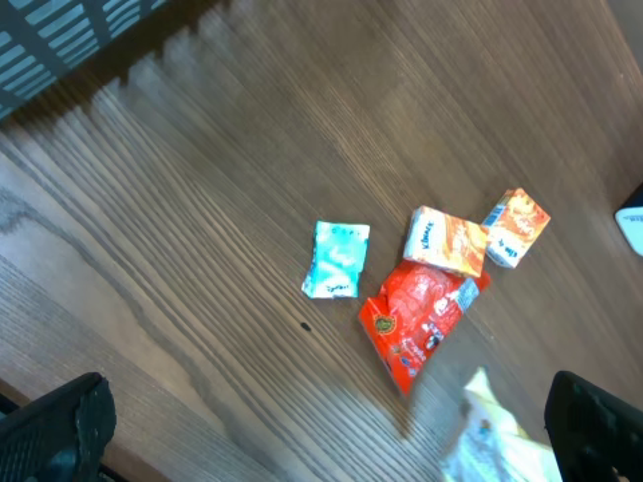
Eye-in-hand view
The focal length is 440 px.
Could you work out the 3D offset from the gripper's fingertips to the red pouch? Three numbers please, in cm, along the camera axes: x forward, y left, z up.
Answer:
(33.4, -9.6, -2.0)
